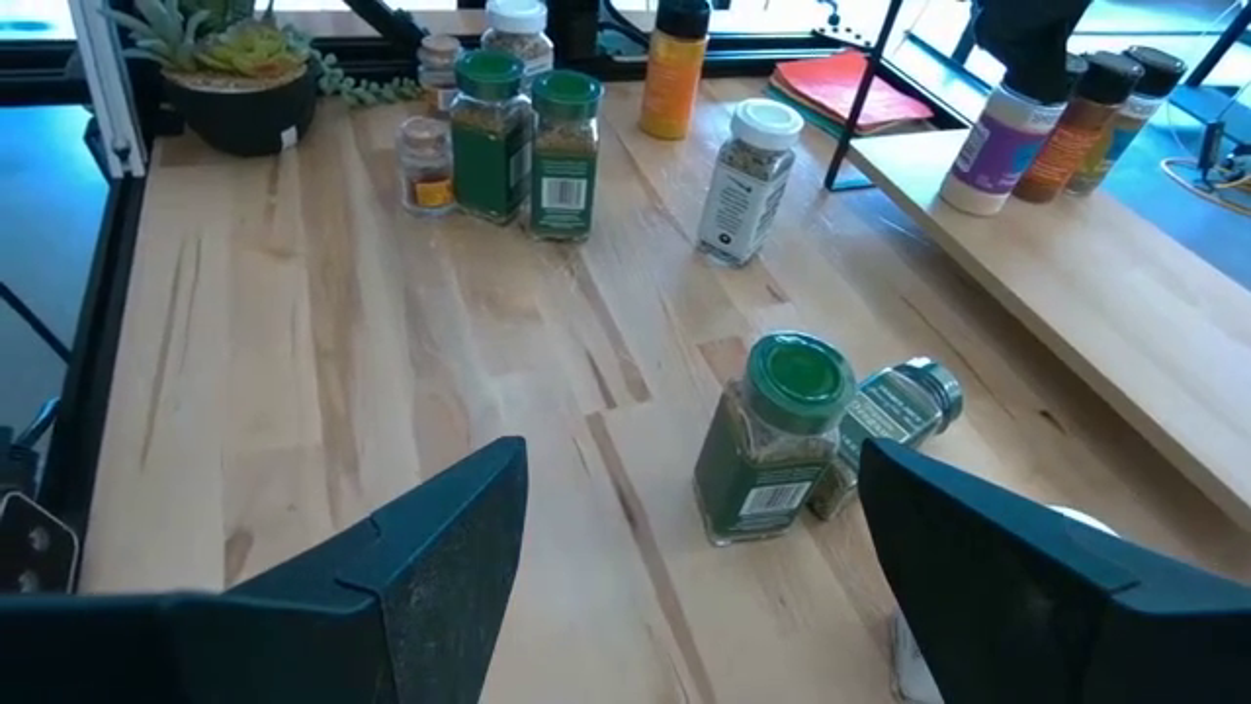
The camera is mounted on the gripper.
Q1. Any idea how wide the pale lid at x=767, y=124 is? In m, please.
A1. 0.04

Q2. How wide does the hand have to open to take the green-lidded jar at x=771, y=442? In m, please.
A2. 0.05

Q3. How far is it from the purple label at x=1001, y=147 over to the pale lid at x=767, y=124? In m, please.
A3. 0.17

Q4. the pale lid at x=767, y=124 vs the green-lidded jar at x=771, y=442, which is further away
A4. pale lid

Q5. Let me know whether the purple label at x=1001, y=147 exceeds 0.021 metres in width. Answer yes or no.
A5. Yes

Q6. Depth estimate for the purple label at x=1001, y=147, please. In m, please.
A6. 0.43

